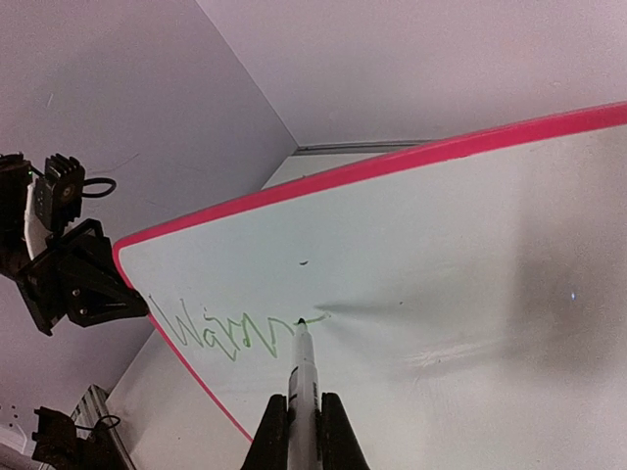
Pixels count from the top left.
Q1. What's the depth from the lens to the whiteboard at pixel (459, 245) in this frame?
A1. 4.5in

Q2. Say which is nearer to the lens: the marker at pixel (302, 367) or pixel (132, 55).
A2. the marker at pixel (302, 367)

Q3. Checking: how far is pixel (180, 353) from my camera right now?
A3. 9.9in

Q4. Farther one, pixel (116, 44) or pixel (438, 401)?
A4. pixel (116, 44)

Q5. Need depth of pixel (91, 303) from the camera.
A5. 9.5in

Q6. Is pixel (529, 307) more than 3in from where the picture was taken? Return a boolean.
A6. true

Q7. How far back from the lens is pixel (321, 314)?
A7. 6.3in

